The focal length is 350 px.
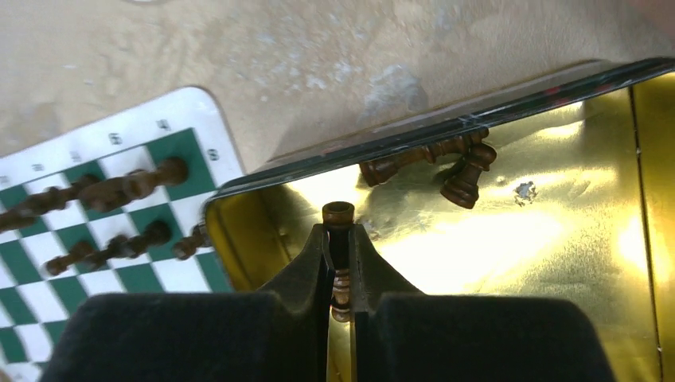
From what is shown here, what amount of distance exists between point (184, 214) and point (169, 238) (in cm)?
2.2

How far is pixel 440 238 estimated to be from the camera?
17.5 centimetres

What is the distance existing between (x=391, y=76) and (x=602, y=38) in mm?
82

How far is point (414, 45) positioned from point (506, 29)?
0.121 ft

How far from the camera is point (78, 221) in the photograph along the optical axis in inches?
9.27

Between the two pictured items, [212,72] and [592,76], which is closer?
[592,76]

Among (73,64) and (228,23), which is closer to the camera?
(228,23)

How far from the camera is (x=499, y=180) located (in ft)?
0.52

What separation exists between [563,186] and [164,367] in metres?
0.17

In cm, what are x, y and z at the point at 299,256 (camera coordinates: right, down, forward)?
(-1.3, 1.8, 10.5)

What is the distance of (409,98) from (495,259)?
8.9cm

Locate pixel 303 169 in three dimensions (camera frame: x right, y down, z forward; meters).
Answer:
(-0.014, -0.010, 0.125)

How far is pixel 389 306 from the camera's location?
34mm

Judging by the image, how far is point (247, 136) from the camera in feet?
0.60

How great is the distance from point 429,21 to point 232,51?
0.09 m

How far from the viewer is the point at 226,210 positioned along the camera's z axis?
148 millimetres

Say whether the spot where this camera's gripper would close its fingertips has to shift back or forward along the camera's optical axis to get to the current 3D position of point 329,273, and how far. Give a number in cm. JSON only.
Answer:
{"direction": "back", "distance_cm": 5.5}

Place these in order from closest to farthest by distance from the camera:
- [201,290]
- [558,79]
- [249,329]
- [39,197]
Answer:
[249,329] → [558,79] → [39,197] → [201,290]

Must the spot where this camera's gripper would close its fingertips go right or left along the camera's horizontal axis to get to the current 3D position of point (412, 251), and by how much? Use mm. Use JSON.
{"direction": "right", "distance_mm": 37}

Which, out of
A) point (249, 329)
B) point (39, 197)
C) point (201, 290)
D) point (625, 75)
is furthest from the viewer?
point (201, 290)

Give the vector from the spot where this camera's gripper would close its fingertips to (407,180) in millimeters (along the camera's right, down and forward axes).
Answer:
(33, -23, 18)

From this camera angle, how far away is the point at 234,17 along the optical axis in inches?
6.39

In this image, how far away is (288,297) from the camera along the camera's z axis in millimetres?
74

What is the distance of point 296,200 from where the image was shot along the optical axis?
0.19 m

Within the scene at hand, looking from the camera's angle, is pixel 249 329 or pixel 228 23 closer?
pixel 249 329

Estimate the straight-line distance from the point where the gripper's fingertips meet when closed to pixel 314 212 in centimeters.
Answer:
4.0

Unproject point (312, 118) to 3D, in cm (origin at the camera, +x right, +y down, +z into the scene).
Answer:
(-1.6, -3.8, 17.1)
